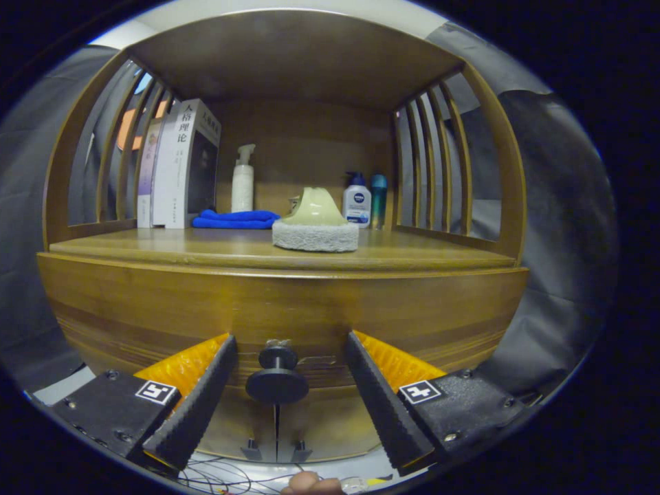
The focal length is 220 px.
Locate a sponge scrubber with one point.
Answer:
[315, 225]

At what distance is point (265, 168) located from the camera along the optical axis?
0.528m

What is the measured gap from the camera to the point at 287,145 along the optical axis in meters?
0.528

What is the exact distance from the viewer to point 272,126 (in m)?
0.508

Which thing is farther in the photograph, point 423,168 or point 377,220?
point 377,220

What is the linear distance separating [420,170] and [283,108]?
0.401 meters

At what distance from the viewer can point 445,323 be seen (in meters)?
0.171

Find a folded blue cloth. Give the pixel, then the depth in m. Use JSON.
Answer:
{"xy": [236, 219], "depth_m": 0.399}

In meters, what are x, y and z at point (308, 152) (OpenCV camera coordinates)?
(-0.049, -0.291, 0.543)

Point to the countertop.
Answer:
(233, 256)

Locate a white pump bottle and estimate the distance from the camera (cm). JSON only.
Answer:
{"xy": [243, 180], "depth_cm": 46.0}

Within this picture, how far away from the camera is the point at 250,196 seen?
0.476 meters

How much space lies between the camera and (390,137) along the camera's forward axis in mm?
528

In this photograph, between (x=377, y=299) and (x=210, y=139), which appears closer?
(x=377, y=299)

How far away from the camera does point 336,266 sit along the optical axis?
0.149 metres

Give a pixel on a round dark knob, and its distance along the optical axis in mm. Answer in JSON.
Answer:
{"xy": [277, 378], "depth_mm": 97}

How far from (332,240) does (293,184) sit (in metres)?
0.430

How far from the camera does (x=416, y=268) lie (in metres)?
0.162

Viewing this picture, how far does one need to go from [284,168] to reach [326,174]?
112 mm

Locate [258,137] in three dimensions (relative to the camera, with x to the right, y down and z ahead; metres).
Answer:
(-0.181, -0.344, 0.507)

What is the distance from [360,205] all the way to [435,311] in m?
0.395

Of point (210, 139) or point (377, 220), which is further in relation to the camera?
point (377, 220)
